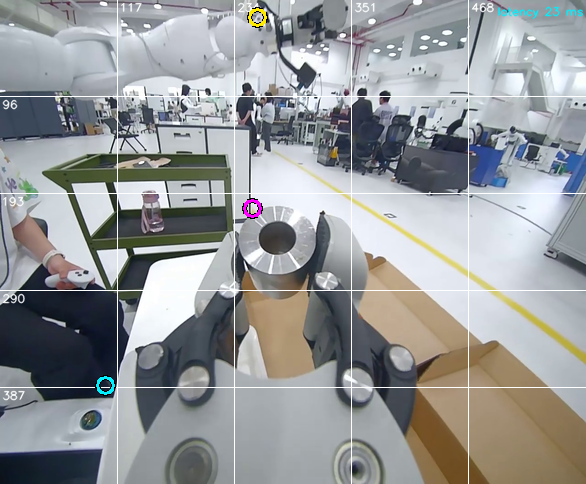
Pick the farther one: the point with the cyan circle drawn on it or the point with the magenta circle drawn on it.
point with the magenta circle drawn on it

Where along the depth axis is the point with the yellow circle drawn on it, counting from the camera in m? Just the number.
0.42

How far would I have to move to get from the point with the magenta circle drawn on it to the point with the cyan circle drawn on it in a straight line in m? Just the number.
1.85

